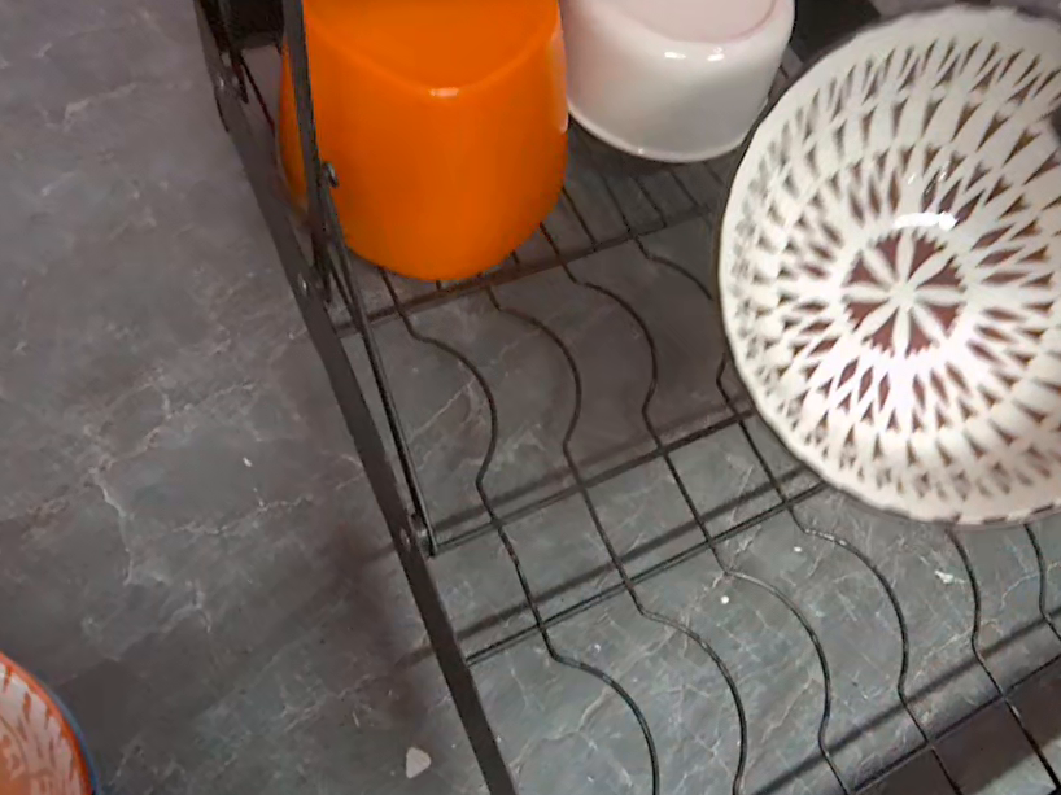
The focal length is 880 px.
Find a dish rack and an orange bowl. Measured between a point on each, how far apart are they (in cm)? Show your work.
Dish rack: at (802, 708), depth: about 32.1 cm
Orange bowl: at (429, 12), depth: about 30.2 cm
Offset across the image: about 26.6 cm
Depth offset = 32.1 - 30.2 = 1.9 cm
Distance = sqrt(offset across the image^2 + depth offset^2) = sqrt(26.6^2 + 1.9^2) = 26.7 cm
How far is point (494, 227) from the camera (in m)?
0.34
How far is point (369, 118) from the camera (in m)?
0.30
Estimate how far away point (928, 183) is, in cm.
24.1
